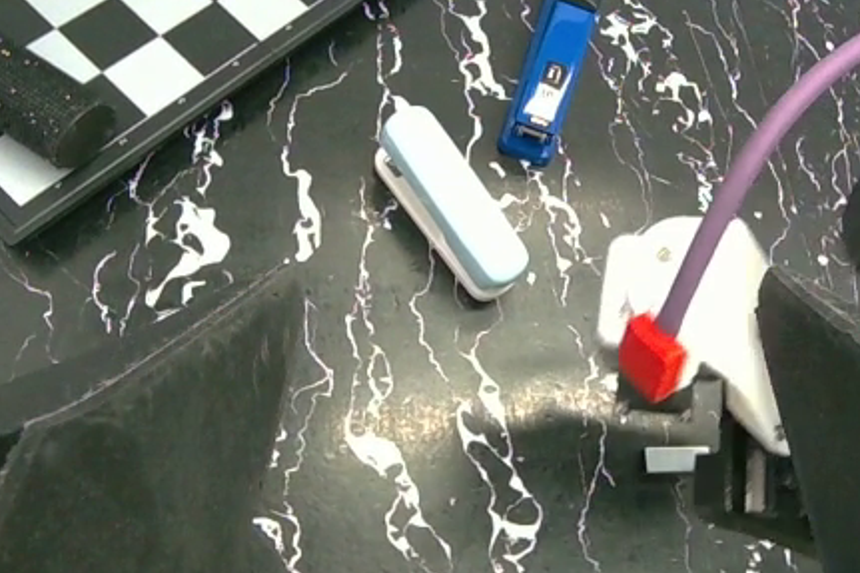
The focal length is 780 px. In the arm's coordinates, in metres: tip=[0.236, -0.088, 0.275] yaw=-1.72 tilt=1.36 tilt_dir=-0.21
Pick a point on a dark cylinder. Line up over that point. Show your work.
Dark cylinder: at (24, 96)
Spot straight below the gripper: (391, 470)
Error right in the image ≈ -0.184 m
Error up in the image ≈ 0.145 m
Image right, in the arm's axes = (cos(yaw), sin(yaw)) = (cos(-1.72), sin(-1.72)) = (-0.149, -0.989)
Image up, in the arm's axes = (-sin(yaw), cos(yaw)) = (0.989, -0.149)
Move = error right × image right + error up × image up = -0.184 × (-0.149, -0.989) + 0.145 × (0.989, -0.149) = (0.171, 0.160) m
Goal = tip + move = (0.236, -0.088) + (0.171, 0.160) = (0.407, 0.072) m
Distance to move = √(0.171² + 0.160²) = 0.234 m
Lined up already (within 0.02 m)? 0.234 ≥ 0.02, so no
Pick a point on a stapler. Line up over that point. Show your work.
Stapler: at (420, 164)
Spot straight below the gripper: (391, 470)
Error right in the image ≈ -0.003 m
Error up in the image ≈ 0.140 m
Image right, in the arm's axes = (cos(yaw), sin(yaw)) = (cos(-1.72), sin(-1.72)) = (-0.149, -0.989)
Image up, in the arm's axes = (-sin(yaw), cos(yaw)) = (0.989, -0.149)
Move = error right × image right + error up × image up = -0.003 × (-0.149, -0.989) + 0.140 × (0.989, -0.149) = (0.139, -0.018) m
Goal = tip + move = (0.236, -0.088) + (0.139, -0.018) = (0.375, -0.106) m
Distance to move = √(0.139² + (-0.018)²) = 0.140 m
Lined up already (within 0.02 m)? 0.140 ≥ 0.02, so no
